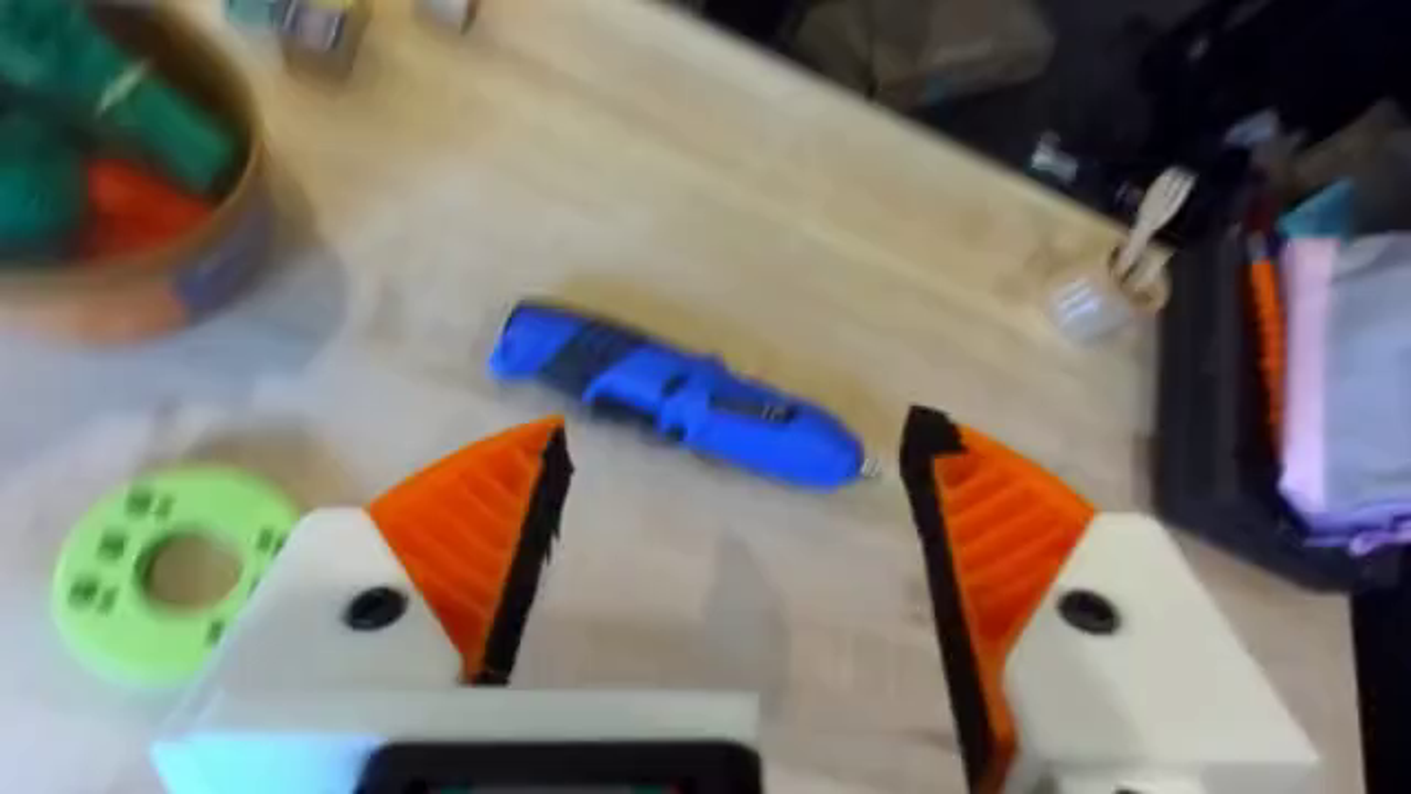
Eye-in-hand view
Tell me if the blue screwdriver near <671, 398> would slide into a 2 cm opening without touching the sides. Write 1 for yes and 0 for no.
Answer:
0
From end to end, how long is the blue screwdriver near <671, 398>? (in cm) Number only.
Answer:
20.4
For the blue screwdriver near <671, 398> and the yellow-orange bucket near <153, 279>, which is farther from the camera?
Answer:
blue screwdriver
